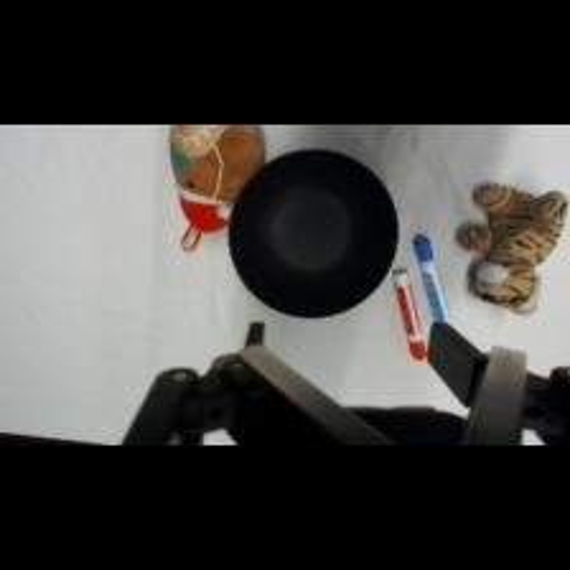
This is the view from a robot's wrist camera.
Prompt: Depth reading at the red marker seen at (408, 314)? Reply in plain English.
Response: About 38.6 centimetres.

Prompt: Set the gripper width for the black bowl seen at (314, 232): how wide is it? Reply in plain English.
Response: Somewhere near 17.7 centimetres.

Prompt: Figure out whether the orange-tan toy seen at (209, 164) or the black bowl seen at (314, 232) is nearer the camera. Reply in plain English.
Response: Looks like the orange-tan toy.

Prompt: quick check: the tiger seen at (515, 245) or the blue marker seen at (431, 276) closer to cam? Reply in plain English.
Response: The nearer one is the tiger.

